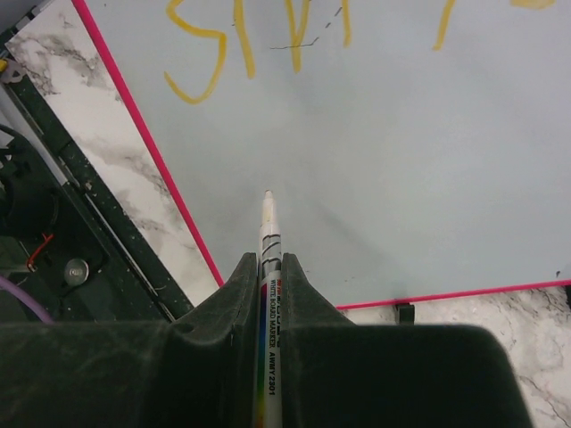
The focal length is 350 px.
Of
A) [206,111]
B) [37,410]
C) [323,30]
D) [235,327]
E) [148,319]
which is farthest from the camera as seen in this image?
[148,319]

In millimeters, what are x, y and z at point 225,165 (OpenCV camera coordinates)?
(-39, -32, 219)

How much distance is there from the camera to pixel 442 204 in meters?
0.239

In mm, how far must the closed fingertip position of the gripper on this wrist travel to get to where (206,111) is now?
100

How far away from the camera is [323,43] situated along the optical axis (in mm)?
173

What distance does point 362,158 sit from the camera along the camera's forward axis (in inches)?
8.49

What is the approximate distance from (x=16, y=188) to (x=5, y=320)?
0.155 meters

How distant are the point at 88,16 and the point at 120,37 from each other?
1.5 cm

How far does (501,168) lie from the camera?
0.720 feet

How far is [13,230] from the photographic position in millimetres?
355

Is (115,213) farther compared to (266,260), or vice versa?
(115,213)

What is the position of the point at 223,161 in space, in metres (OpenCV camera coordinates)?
(-0.040, -0.034, 0.217)

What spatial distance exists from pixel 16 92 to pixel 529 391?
2.153ft

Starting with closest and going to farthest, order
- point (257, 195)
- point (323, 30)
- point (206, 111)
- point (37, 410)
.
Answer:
point (37, 410)
point (323, 30)
point (206, 111)
point (257, 195)

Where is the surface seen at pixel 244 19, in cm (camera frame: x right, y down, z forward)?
(-2.1, -9.4, 16.6)

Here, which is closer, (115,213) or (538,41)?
(538,41)

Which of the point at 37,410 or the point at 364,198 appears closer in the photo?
the point at 37,410

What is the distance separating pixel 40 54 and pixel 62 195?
0.642 feet

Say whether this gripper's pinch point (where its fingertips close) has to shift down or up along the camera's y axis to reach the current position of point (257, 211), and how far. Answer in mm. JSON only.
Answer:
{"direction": "up", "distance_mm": 23}

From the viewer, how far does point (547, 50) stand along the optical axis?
0.570ft

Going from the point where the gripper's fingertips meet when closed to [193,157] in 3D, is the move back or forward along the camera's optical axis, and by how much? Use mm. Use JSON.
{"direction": "forward", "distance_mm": 66}

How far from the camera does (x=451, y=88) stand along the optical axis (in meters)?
0.187

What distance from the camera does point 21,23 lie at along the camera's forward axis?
0.462m

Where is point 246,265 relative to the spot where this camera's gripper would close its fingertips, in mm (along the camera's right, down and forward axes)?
(-9, -2, -23)

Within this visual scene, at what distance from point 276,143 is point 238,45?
57 mm

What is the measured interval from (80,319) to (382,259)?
0.323m

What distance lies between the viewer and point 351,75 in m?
0.183
